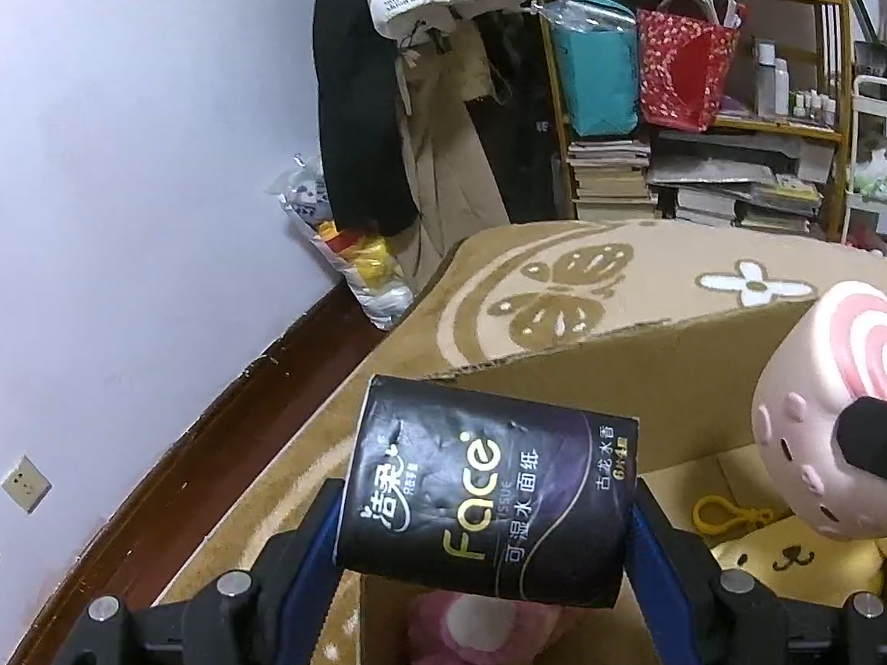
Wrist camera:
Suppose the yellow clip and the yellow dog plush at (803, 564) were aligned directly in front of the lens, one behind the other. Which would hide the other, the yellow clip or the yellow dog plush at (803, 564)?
the yellow dog plush

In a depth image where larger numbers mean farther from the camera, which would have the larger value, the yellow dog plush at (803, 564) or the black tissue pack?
the yellow dog plush

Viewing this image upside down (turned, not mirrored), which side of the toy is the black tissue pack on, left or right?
right

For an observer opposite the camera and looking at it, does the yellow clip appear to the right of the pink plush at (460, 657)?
no

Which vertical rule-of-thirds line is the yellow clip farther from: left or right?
left

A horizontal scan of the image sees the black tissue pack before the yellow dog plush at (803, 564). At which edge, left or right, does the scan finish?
right

